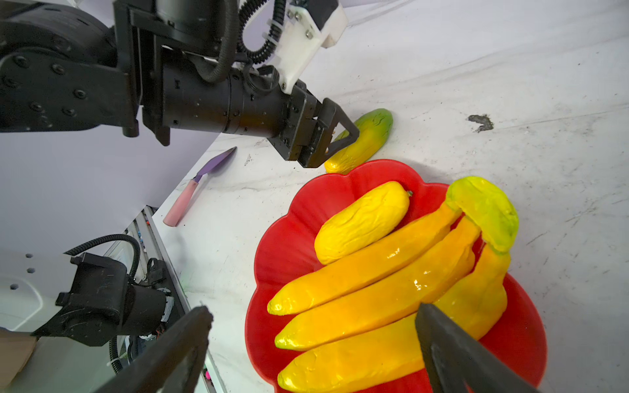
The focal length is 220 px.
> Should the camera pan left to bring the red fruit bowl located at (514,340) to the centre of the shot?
no
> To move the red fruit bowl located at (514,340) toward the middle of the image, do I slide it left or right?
left
